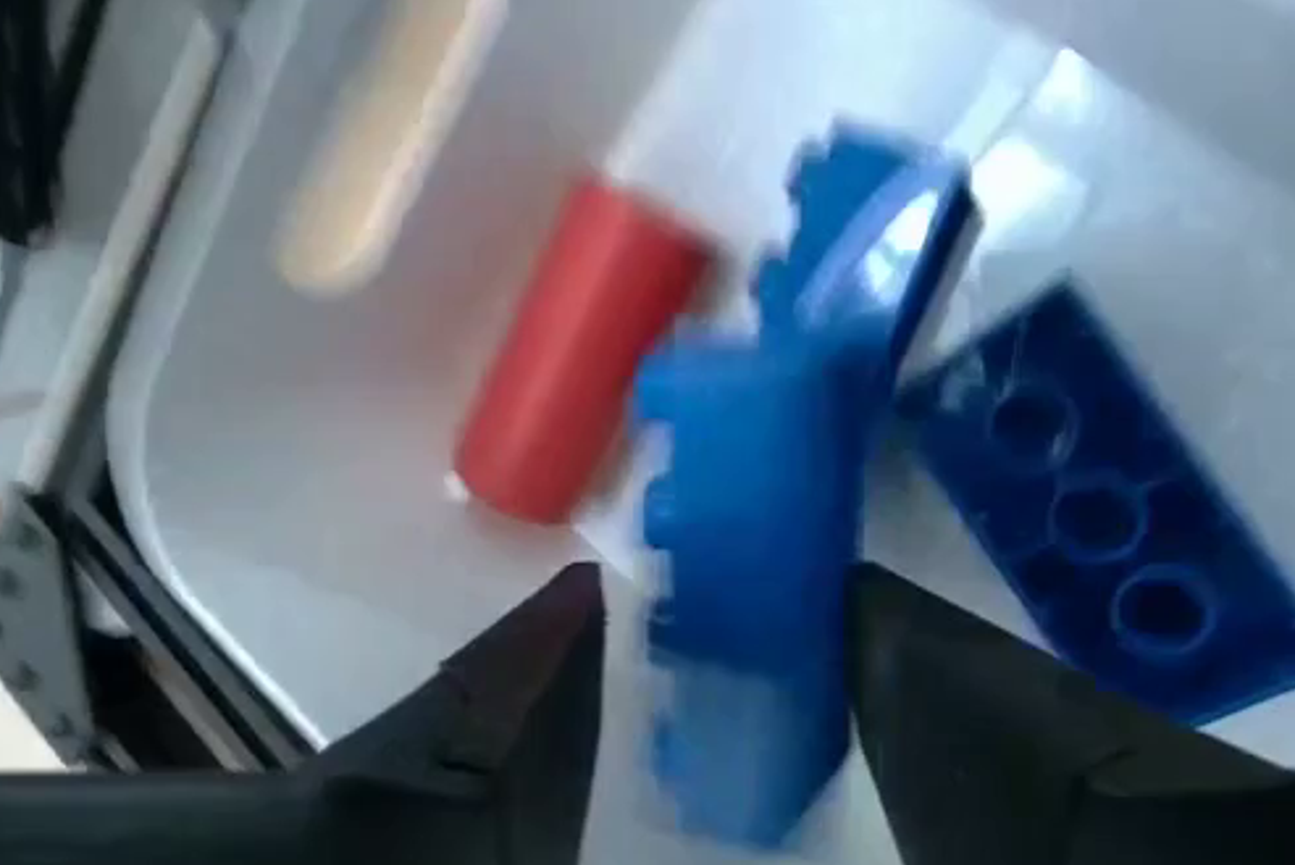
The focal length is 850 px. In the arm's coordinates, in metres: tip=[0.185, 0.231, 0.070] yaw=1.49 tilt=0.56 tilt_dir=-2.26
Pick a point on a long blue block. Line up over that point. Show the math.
Long blue block: at (765, 608)
Spot straight below the gripper: (719, 605)
Gap right in the image ≈ 0.006 m
Gap up in the image ≈ -0.001 m
Image right, in the arm's axes = (cos(yaw), sin(yaw)) = (cos(1.49), sin(1.49)) = (0.081, 0.997)
Image up, in the arm's axes = (-sin(yaw), cos(yaw)) = (-0.997, 0.081)
Move = gap right * image right + gap up * image up = 0.006 * (0.081, 0.997) + (-0.001) * (-0.997, 0.081) = (0.001, 0.006) m
New position = tip + move = (0.185, 0.231) + (0.001, 0.006) = (0.186, 0.237) m
Distance to move = sqrt(0.001^2 + 0.006^2) = 0.006 m
Lined up already (within 0.02 m)? 0.006 < 0.02, so yes
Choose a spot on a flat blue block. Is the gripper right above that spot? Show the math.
Flat blue block: at (1107, 506)
Spot straight below the gripper: (719, 605)
Gap right in the image ≈ 0.044 m
Gap up in the image ≈ 0.012 m
Image right, in the arm's axes = (cos(yaw), sin(yaw)) = (cos(1.49), sin(1.49)) = (0.081, 0.997)
Image up, in the arm's axes = (-sin(yaw), cos(yaw)) = (-0.997, 0.081)
Move = gap right * image right + gap up * image up = 0.044 * (0.081, 0.997) + 0.012 * (-0.997, 0.081) = (-0.008, 0.045) m
New position = tip + move = (0.185, 0.231) + (-0.008, 0.045) = (0.177, 0.276) m
Distance to move = sqrt((-0.008)^2 + 0.045^2) = 0.046 m
Lined up (within 0.02 m)? 0.046 >= 0.02, so no
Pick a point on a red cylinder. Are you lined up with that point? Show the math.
Red cylinder: at (568, 382)
Spot straight below the gripper: (719, 605)
Gap right in the image ≈ -0.038 m
Gap up in the image ≈ 0.030 m
Image right, in the arm's axes = (cos(yaw), sin(yaw)) = (cos(1.49), sin(1.49)) = (0.081, 0.997)
Image up, in the arm's axes = (-sin(yaw), cos(yaw)) = (-0.997, 0.081)
Move = gap right * image right + gap up * image up = -0.038 * (0.081, 0.997) + 0.030 * (-0.997, 0.081) = (-0.033, -0.035) m
New position = tip + move = (0.185, 0.231) + (-0.033, -0.035) = (0.152, 0.196) m
Distance to move = sqrt((-0.033)^2 + (-0.035)^2) = 0.048 m
Lined up (within 0.02 m)? 0.048 >= 0.02, so no
